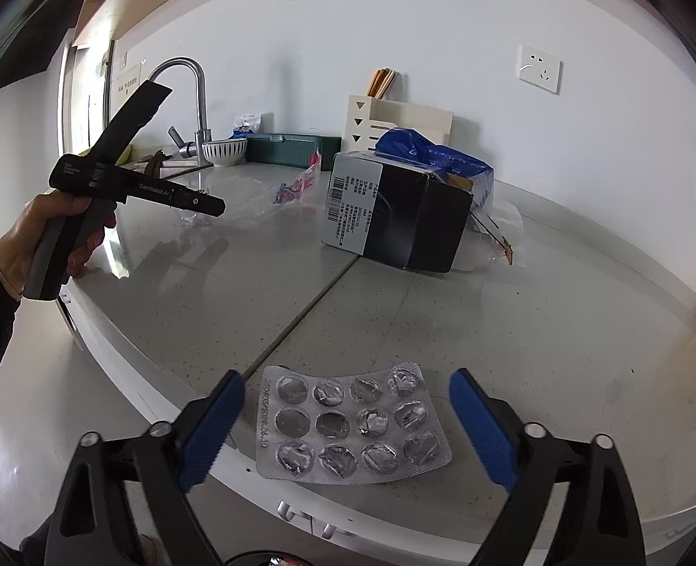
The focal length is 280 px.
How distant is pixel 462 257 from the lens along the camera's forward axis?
0.685 ft

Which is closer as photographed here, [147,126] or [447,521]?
[447,521]

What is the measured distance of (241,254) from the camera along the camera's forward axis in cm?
22.1

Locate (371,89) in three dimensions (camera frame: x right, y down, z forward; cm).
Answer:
(5.3, -41.6, 50.5)

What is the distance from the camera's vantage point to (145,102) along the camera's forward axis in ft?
0.488

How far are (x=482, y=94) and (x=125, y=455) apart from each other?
0.684 metres

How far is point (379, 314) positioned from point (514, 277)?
0.165 meters

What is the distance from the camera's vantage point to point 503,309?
19.6 cm

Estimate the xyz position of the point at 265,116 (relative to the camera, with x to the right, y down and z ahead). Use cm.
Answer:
(-22.1, -45.7, 65.4)

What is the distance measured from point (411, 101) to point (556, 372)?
0.582 m

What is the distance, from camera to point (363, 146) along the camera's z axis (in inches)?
20.27

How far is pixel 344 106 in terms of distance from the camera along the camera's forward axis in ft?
1.877

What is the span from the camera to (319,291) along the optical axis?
7.42 inches

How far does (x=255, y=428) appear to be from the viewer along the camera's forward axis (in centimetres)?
10.2

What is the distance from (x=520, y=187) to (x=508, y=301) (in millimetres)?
440

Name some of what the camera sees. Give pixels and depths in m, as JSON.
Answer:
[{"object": "empty silver blister pack", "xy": [351, 424], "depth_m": 0.108}]

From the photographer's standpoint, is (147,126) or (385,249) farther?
(147,126)

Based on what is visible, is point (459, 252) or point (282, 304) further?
point (459, 252)
